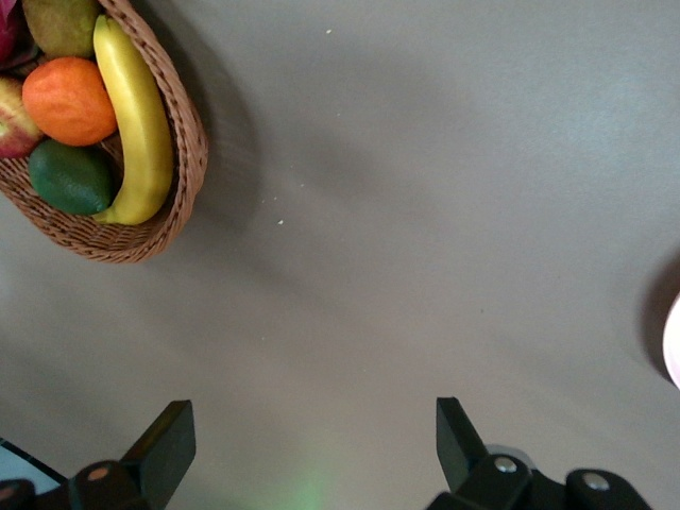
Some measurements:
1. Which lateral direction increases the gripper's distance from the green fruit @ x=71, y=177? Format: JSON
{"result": "right"}
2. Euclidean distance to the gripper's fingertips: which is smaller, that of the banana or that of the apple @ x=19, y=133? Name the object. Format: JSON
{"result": "banana"}
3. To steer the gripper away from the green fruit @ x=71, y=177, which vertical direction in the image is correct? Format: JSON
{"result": "down"}
